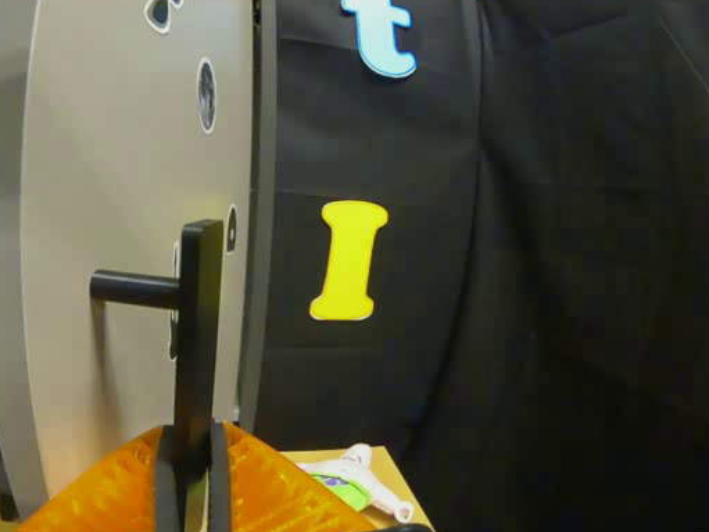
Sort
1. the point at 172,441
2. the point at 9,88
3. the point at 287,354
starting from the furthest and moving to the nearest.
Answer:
the point at 287,354 → the point at 172,441 → the point at 9,88

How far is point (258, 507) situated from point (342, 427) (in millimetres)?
1192

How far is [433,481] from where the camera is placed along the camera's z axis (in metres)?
1.226

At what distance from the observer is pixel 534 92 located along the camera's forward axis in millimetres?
962

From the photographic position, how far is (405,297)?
3.785 feet

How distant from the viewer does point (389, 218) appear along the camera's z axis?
3.532 ft

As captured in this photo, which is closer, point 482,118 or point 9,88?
point 9,88

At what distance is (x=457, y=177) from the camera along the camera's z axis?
1.134 m

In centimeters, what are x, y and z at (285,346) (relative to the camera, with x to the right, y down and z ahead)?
(-15.9, 22.0, 104.9)

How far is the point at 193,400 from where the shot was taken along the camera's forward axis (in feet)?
0.368

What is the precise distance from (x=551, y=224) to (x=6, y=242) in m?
1.043

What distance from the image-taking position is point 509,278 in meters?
1.073

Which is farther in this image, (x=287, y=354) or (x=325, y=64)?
(x=287, y=354)

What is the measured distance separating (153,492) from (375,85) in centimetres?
105.6

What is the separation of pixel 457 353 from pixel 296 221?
62.5cm

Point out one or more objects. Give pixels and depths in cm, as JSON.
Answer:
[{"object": "soft toy", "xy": [357, 479], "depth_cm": 70.2}]

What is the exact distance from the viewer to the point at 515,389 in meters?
1.032

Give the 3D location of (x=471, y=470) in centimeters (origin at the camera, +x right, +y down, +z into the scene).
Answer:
(38.1, 63.1, 111.1)
